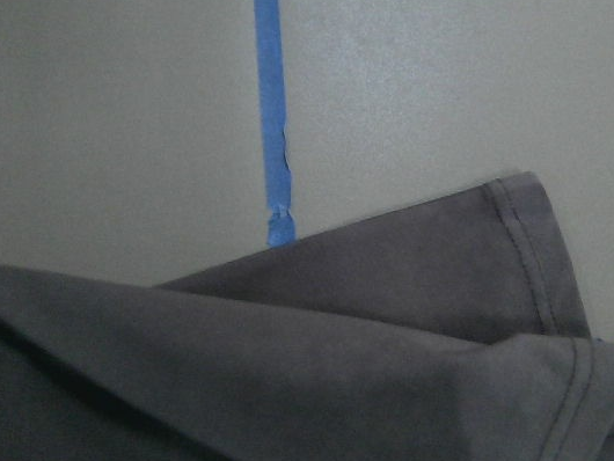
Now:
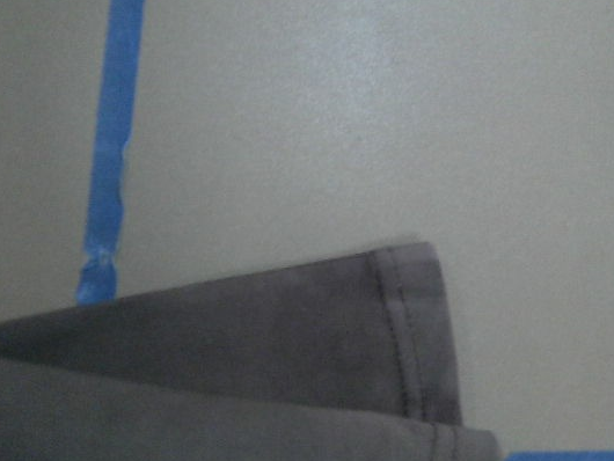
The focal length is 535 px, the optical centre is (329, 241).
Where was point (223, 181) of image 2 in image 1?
[359, 143]
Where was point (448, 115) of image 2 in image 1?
[527, 68]
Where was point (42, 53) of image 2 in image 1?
[214, 65]
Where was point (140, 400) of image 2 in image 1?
[330, 311]
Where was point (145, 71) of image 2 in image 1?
[288, 67]
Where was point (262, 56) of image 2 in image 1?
[372, 43]
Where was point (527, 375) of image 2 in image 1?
out of view
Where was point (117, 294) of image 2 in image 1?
[297, 237]
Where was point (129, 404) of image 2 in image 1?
[323, 314]
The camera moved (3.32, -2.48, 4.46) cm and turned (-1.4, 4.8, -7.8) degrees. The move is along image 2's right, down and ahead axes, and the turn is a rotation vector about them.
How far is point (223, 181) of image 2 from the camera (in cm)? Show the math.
In image 1: (359, 143)
Lens distortion: small
With the camera's turn undone = (359, 143) rotated by (1.4, -4.8, 7.8) degrees = (328, 132)
Shift in x = 328 - 223 = 105 px
Pixels from centre = 328 - 329 = -1 px
Depth = (focal length * move right - pixels from centre * move ahead) / shift = (535 * 3.32 - (-1) * 4.46) / 105 = (1776.2 - (-4.46)) / 105 = 1780.66 / 105 = 17.0 cm
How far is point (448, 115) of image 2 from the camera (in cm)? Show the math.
In image 1: (527, 68)
Lens distortion: small
With the camera's turn undone = (527, 68) rotated by (1.4, -4.8, 7.8) degrees = (501, 84)
Shift in x = 501 - 448 = 53 px
Pixels from centre = 501 - 329 = 172 px
Depth = (focal length * move right - pixels from centre * move ahead) / shift = (535 * 3.32 - 172 * 4.46) / 53 = (1776.2 - 767.12) / 53 = 1009.08 / 53 = 19.0 cm
